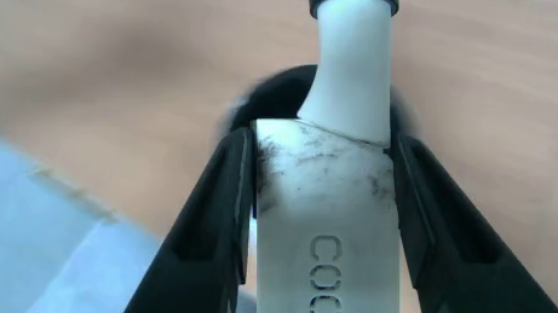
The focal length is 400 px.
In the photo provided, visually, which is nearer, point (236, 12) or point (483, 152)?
point (483, 152)

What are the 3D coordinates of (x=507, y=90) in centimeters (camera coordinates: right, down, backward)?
(32.0, -9.3, -53.7)

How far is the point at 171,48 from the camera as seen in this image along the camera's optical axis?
69.0 centimetres

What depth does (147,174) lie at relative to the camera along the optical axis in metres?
0.574

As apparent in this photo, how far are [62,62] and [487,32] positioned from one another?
2.260 feet

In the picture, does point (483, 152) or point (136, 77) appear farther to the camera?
point (136, 77)

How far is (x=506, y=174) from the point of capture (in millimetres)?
471

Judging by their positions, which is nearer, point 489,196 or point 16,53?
point 489,196

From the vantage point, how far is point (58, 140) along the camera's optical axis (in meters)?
0.632

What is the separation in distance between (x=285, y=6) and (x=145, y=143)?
1.091 feet

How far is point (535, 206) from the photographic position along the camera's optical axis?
44.4cm

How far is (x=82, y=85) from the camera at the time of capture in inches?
26.42

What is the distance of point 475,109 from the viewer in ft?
1.737

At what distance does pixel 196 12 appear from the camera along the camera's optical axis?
28.20 inches

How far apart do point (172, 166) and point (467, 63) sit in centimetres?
45.9

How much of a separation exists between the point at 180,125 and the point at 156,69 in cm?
14.1

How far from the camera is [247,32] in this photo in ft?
2.245

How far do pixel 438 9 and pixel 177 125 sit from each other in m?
0.458

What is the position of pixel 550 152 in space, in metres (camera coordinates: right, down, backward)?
(0.338, -0.005, -0.476)

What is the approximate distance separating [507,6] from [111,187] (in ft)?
2.164

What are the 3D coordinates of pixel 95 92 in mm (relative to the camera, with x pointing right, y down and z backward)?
(-308, -108, -666)
